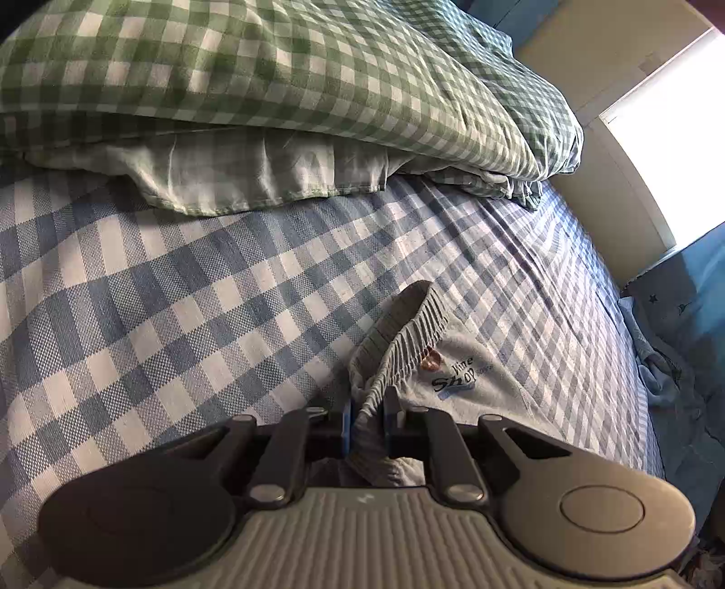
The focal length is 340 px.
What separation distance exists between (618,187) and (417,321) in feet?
3.494

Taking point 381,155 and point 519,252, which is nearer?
point 381,155

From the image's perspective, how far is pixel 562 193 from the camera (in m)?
0.903

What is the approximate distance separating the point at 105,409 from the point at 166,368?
36mm

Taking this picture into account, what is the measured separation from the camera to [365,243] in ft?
0.813

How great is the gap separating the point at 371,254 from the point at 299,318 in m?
0.085

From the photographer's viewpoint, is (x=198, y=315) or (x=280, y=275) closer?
(x=198, y=315)

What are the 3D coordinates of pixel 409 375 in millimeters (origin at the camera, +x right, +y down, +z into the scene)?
(23, 32, 173)

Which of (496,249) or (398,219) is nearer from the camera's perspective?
(398,219)

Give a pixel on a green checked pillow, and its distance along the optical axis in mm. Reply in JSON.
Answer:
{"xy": [272, 91], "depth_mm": 149}

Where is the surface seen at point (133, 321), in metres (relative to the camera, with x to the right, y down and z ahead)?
(-0.109, 0.003, 0.130)

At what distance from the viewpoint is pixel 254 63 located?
0.435ft

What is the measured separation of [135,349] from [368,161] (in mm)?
215

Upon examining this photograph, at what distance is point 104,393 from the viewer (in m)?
0.110

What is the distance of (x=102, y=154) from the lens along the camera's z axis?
12.4cm

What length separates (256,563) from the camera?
1.61 inches

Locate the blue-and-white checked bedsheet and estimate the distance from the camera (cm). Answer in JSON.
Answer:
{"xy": [181, 317], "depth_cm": 14.5}

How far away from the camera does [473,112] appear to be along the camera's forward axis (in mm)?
281

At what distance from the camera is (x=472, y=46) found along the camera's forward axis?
422 mm
